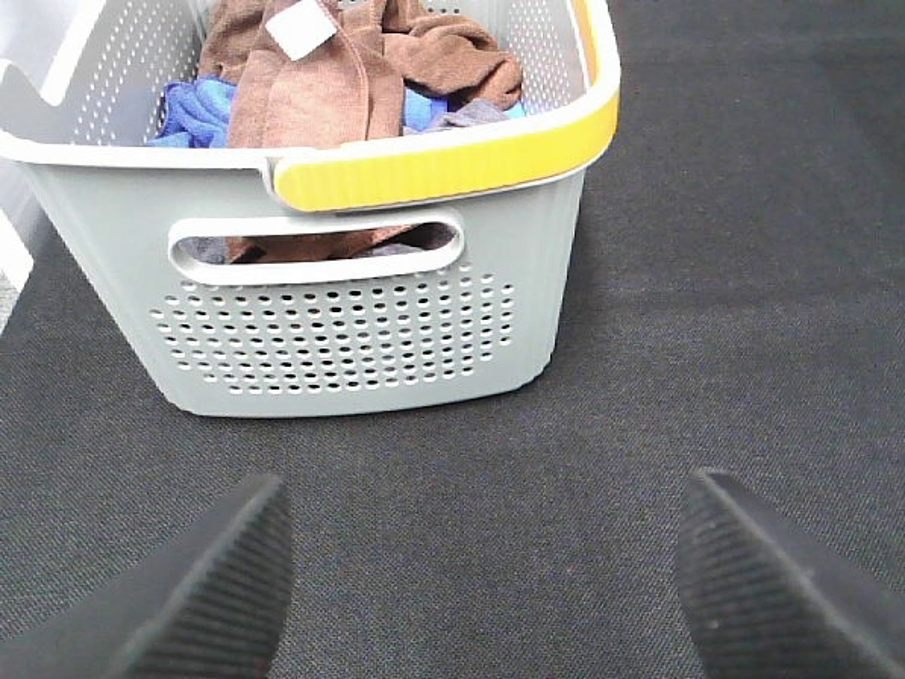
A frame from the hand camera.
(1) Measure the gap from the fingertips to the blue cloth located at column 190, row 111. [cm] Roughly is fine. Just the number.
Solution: 44
